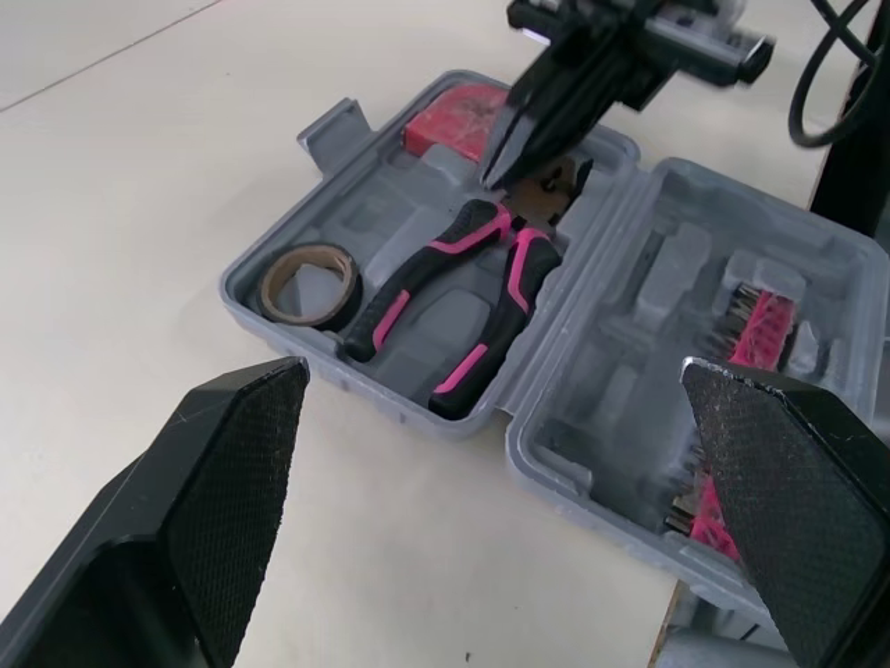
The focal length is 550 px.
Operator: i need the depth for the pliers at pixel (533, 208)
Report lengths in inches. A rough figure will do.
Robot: 10
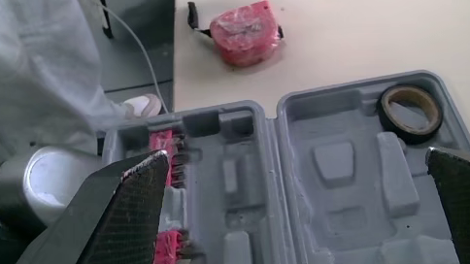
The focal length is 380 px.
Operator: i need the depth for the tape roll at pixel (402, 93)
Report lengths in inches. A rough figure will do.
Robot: 11
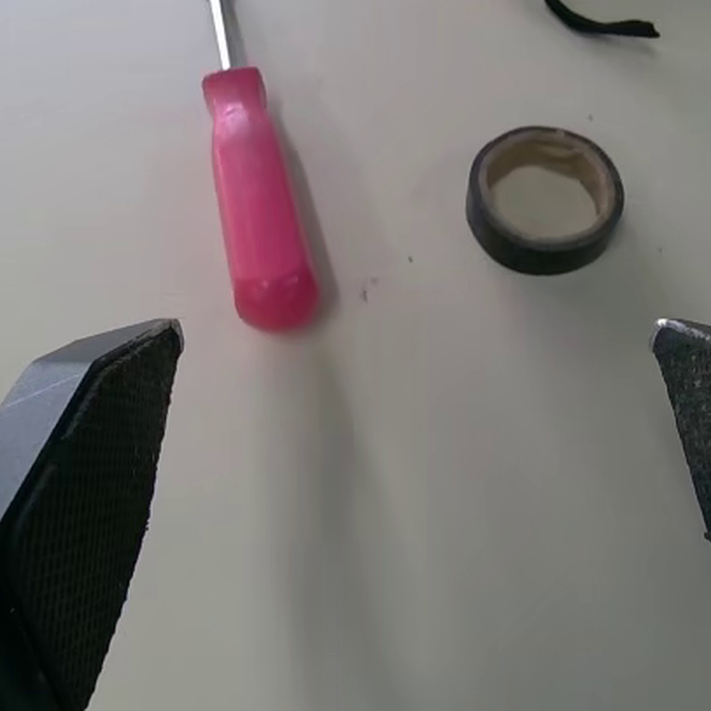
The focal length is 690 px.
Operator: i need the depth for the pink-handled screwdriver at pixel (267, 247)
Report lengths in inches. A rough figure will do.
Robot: 6
